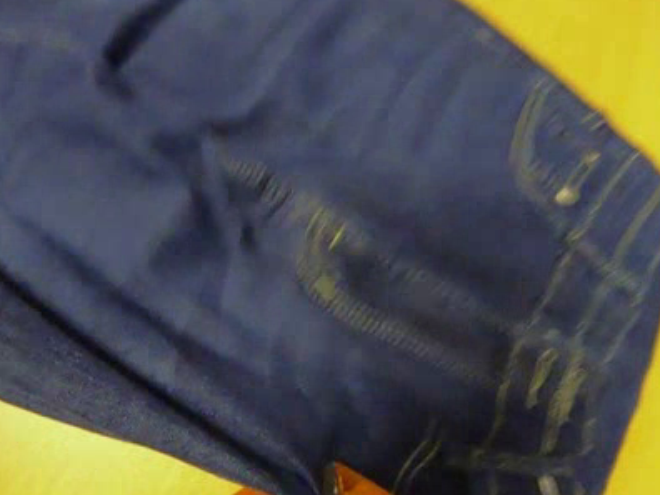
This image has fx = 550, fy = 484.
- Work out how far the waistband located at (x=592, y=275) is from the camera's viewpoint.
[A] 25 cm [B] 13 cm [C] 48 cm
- [A]
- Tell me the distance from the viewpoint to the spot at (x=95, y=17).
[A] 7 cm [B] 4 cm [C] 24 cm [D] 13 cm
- [C]
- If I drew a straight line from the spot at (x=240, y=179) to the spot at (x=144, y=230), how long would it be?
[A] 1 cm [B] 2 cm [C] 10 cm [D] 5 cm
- [D]
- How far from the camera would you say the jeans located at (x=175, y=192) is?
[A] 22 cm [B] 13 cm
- [A]
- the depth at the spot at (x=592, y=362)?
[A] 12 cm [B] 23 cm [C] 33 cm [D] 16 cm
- [B]
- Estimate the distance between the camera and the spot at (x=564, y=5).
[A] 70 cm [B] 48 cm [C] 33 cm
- [C]
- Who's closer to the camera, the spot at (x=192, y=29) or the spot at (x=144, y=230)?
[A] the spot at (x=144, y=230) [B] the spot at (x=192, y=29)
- [A]
